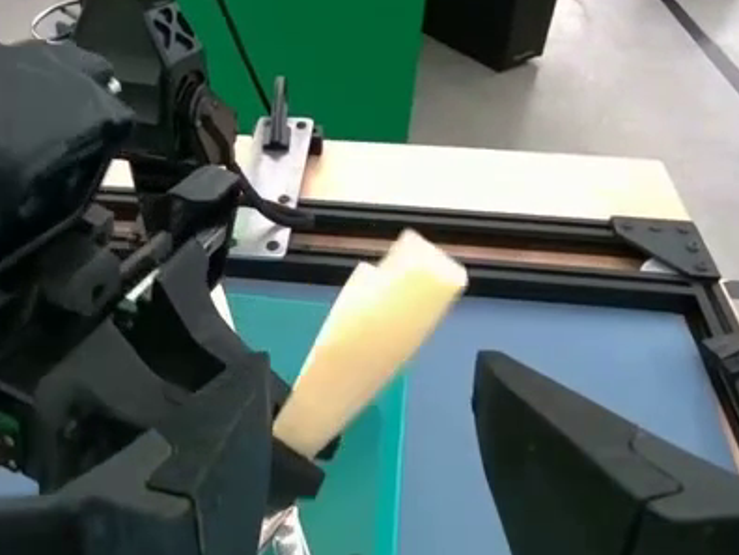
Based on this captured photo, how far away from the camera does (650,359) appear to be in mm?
400

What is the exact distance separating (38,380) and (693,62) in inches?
126.88

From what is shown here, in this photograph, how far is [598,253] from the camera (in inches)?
18.30

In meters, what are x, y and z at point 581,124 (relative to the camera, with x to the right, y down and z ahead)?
(0.779, -0.567, 2.350)

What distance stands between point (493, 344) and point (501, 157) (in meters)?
0.226

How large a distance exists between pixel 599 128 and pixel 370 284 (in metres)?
2.410

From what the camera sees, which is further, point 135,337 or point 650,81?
point 650,81

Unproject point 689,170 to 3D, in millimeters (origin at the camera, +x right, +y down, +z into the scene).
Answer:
(1064, -354, 2142)

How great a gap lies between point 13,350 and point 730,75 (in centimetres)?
317.6

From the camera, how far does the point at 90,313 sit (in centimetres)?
16.5

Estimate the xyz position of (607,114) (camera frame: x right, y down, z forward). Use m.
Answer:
(0.896, -0.616, 2.412)

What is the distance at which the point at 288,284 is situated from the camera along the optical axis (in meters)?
0.430

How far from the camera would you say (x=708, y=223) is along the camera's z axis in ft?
6.334

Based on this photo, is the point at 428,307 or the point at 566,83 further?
the point at 566,83

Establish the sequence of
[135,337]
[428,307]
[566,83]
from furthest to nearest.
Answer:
[566,83], [135,337], [428,307]

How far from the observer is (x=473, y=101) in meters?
2.426

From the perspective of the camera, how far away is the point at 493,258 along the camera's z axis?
0.448 m

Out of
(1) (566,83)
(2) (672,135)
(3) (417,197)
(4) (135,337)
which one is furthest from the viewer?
(1) (566,83)

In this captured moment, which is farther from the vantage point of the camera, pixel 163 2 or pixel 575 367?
pixel 575 367

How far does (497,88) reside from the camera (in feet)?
8.277

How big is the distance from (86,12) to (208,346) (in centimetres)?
23.0

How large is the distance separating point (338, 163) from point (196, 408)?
479 millimetres

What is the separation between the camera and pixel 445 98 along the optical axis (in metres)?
2.437
